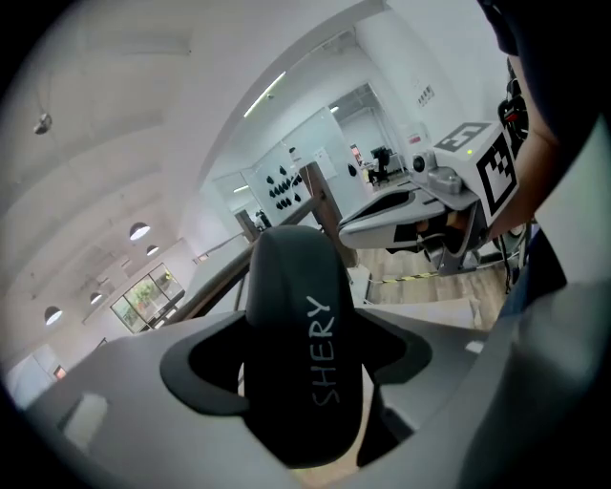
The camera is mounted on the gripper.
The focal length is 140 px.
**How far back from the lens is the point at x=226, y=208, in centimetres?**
Around 302 centimetres.

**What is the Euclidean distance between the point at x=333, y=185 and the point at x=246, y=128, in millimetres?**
Roughly 2648 millimetres in a straight line.

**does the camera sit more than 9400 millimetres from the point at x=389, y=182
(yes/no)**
No

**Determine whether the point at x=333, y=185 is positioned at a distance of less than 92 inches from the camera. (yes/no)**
No

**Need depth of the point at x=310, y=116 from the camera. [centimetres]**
243 centimetres from the camera.

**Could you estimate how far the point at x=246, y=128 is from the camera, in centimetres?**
295 centimetres, roughly.

